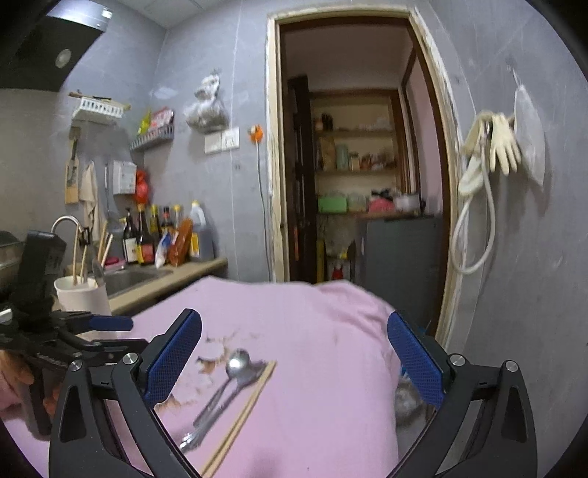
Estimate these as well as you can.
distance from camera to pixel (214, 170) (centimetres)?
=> 89.0 centimetres
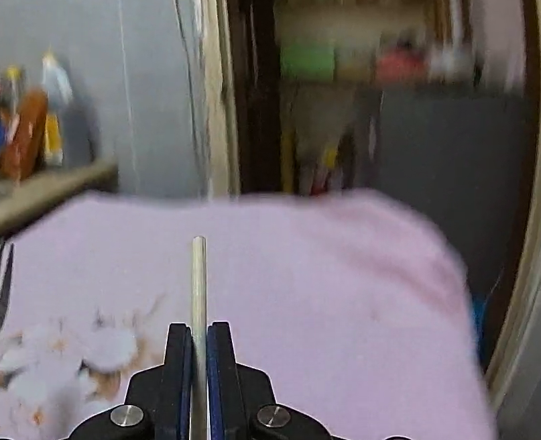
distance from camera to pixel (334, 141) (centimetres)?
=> 206.2 centimetres
